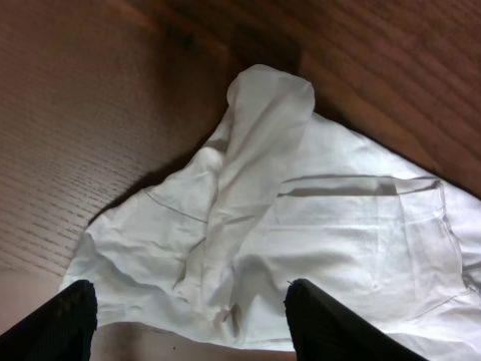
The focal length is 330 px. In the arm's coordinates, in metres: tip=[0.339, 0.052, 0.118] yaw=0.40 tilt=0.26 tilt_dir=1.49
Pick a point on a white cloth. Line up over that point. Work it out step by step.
White cloth: at (294, 204)
Where the gripper would land: (170, 193)
Error right in the image ≈ 0.080 m
Error up in the image ≈ -0.008 m
Image right, in the arm's axes = (cos(yaw), sin(yaw)) = (cos(0.40), sin(0.40)) = (0.921, 0.389)
Image up, in the arm's axes = (-sin(yaw), cos(yaw)) = (-0.389, 0.921)
Move = error right × image right + error up × image up = 0.080 × (0.921, 0.389) + (-0.008) × (-0.389, 0.921) = (0.077, 0.024) m
Target = tip + move = (0.339, 0.052) + (0.077, 0.024) = (0.416, 0.076) m
Distance to move = √(0.077² + 0.024²) = 0.081 m
Lined up before moving (within 0.02 m)? 0.081 ≥ 0.02, so no
